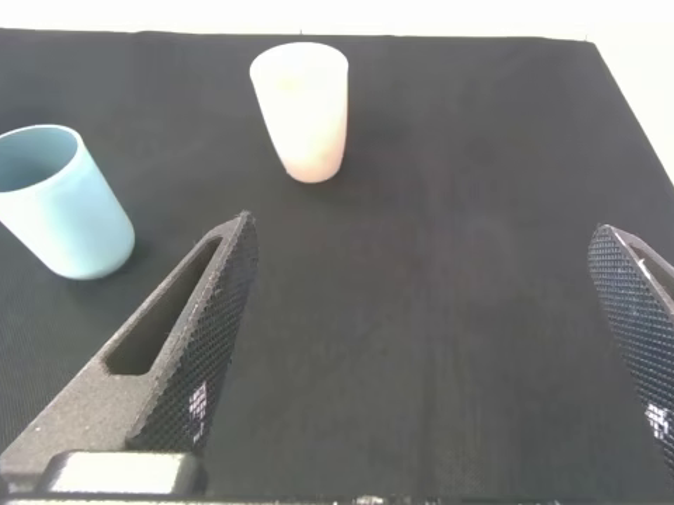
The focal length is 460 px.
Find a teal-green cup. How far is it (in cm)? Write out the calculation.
Position in the image: (51, 199)
Edge pixels: (18, 238), (93, 160)
Span in the image = sqrt((93 - 18)^2 + (238 - 160)^2) = 108 px
Physical span: about 7.4 cm
Depth = focal length * physical span / span in the image = 460 * 7.4 / 108 = 31.5 cm
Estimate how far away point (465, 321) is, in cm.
34.5
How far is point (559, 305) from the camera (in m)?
0.36
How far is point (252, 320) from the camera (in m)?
0.34
